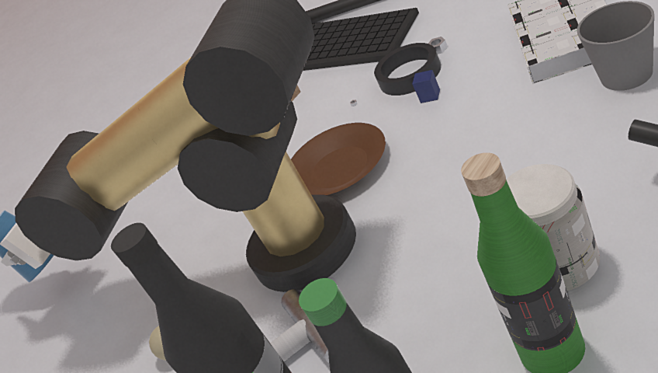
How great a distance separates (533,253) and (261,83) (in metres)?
0.292

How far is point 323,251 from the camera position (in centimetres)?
89.7

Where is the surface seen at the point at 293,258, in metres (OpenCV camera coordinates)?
(-0.041, 0.084, 0.910)

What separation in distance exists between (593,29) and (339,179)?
1.215ft

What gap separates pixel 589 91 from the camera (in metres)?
0.971

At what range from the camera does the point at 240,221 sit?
1.070m

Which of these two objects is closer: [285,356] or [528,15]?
[285,356]

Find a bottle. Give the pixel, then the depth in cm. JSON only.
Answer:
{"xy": [522, 273], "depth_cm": 61.5}

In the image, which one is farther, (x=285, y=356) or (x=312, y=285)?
(x=285, y=356)

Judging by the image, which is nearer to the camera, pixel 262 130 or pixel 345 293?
pixel 262 130

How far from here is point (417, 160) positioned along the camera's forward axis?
101.0cm

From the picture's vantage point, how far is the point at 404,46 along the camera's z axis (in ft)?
3.910

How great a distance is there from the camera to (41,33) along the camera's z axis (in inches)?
82.23

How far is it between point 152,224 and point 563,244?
65.0 cm

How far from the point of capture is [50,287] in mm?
1146

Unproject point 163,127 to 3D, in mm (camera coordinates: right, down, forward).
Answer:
(-169, -61, 797)

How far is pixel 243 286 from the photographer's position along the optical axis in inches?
38.05

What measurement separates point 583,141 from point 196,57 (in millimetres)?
463
